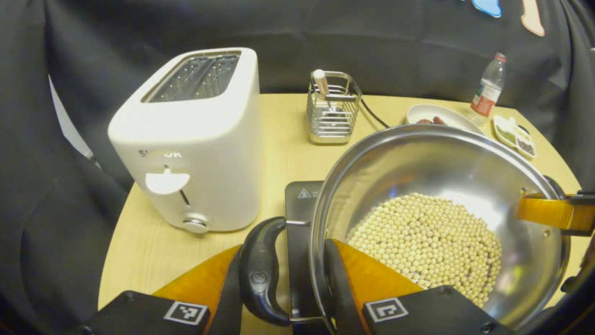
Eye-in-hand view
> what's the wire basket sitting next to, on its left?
the white toaster
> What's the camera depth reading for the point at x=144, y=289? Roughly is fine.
20 centimeters.
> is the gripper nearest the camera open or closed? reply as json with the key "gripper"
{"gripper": "open"}
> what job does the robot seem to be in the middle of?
some kind of cooking or food prep
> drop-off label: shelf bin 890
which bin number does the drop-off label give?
bin 890
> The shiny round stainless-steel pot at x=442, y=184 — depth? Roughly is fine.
24 centimeters.
